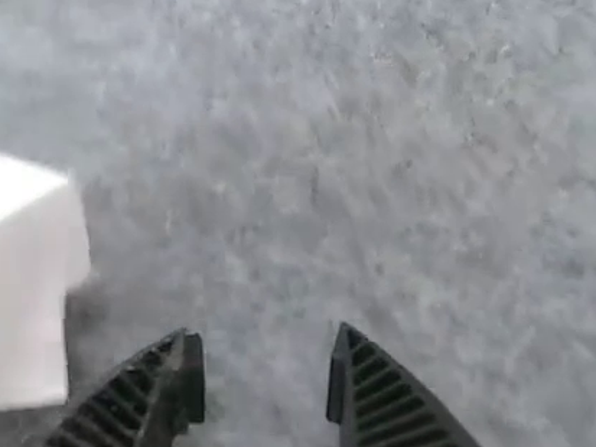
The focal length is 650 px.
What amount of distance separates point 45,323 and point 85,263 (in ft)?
0.050

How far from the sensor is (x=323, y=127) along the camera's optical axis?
152 millimetres

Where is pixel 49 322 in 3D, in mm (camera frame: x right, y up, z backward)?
(-48, -19, -124)

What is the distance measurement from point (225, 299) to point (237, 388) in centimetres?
2.0

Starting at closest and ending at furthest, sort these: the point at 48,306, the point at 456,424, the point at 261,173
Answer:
the point at 456,424 < the point at 48,306 < the point at 261,173

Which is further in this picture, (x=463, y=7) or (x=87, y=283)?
(x=463, y=7)

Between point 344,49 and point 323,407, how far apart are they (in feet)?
0.269

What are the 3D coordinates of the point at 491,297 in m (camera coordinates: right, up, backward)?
(0.044, -0.017, -0.155)

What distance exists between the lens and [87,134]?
142 mm

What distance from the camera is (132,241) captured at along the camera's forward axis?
14.0cm

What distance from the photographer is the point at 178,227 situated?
0.143m

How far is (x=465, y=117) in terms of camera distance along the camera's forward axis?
160 millimetres

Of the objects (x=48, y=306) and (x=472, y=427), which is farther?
(x=472, y=427)

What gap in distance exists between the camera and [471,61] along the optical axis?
6.39 inches

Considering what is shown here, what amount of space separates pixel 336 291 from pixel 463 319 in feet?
0.100

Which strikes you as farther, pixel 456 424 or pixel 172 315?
pixel 172 315

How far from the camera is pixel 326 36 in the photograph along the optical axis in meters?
0.156

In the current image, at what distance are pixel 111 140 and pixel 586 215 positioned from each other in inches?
4.41

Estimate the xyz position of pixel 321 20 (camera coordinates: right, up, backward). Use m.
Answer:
(0.005, 0.047, -0.156)

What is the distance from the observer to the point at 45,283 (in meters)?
0.122

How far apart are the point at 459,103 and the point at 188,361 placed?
8.9 cm

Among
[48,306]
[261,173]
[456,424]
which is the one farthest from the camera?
[261,173]

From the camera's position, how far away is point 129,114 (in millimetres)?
144
